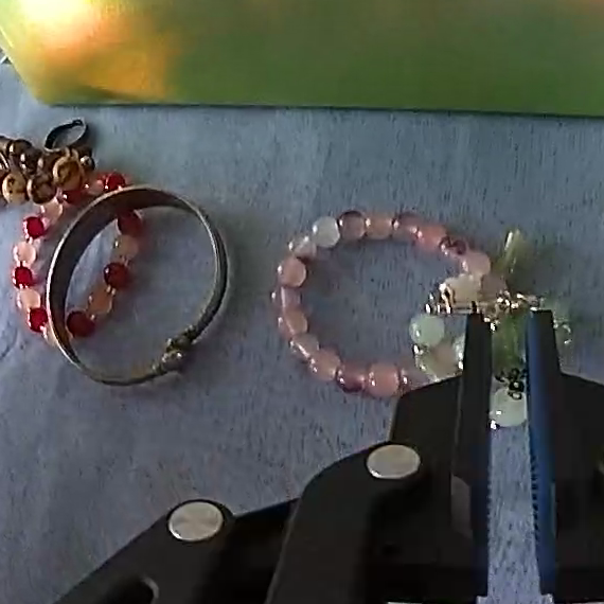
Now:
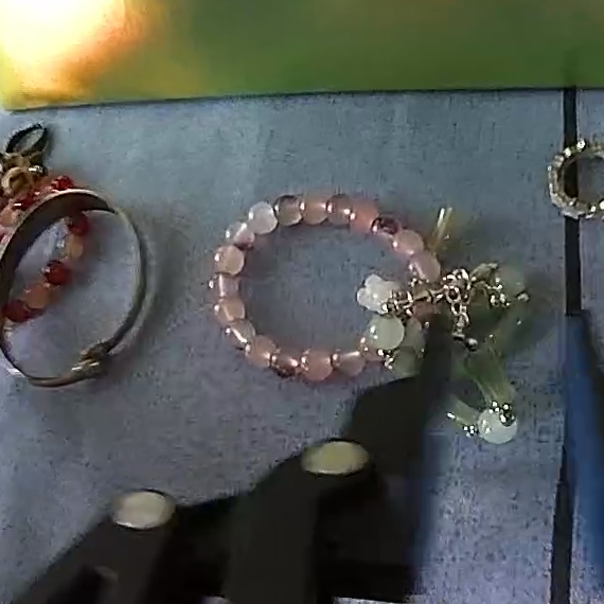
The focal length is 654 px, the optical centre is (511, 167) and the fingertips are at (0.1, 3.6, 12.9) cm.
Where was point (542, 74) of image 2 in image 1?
[600, 103]
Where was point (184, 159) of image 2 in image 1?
[238, 166]
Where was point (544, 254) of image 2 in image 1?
out of view
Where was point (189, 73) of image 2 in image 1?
[240, 81]
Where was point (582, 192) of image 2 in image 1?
out of view
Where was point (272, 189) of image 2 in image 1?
[334, 202]
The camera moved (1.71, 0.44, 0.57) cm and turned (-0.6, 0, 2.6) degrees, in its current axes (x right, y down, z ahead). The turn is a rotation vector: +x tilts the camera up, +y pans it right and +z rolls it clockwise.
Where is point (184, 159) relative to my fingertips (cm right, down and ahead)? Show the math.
Match in image 1: (238, 166)
Lens distortion: too large to triangulate
Depth by eye ≈ 18.7 cm
Right of the camera ≈ -10.3 cm
Down from the camera ≈ -0.2 cm
Offset = (right, down, depth) - fingertips = (-10.3, -0.2, 18.7) - (0.1, 3.6, 12.9) = (-10.4, -3.8, 5.8) cm
Is that point where the fingertips would close? no
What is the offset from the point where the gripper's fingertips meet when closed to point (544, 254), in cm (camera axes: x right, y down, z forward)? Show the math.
Match in image 1: out of view, so can't triangulate
Depth by eye ≈ 15.6 cm
Right of the camera = (x - centre x) * depth / focal length = (544 - 511) * 15.6 / 654 = 0.8 cm
Down from the camera = (y - centre y) * depth / focal length = (254 - 167) * 15.6 / 654 = 2.1 cm
Offset = (right, down, depth) - fingertips = (0.8, 2.1, 15.6) - (0.1, 3.6, 12.9) = (0.7, -1.5, 2.7) cm
Is that point where the fingertips would close? no
